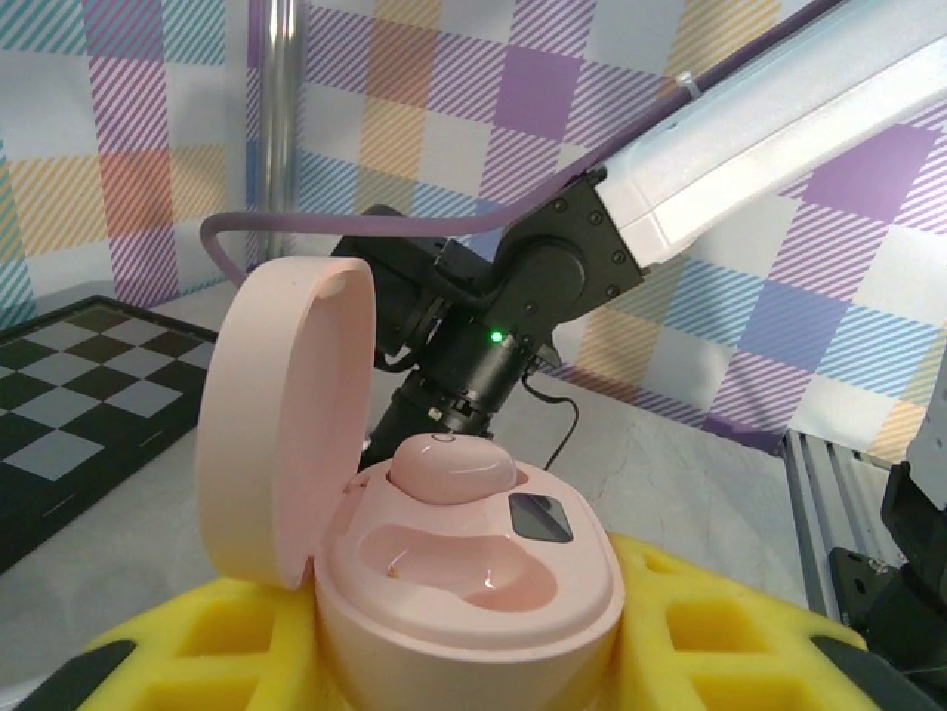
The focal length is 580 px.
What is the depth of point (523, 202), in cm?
30.7
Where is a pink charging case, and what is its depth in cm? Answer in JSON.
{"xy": [468, 618], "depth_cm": 5.8}
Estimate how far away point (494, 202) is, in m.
0.729
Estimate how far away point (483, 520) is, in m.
0.080
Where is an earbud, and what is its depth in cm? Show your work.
Location: (435, 467)
Endpoints: (391, 469), (515, 469)
Apparent size = 515 - 391 = 124 px
Real size ≈ 2.0 cm
Depth = focal length × real size / apparent size = 580 × 2.0 / 124 = 9.4 cm
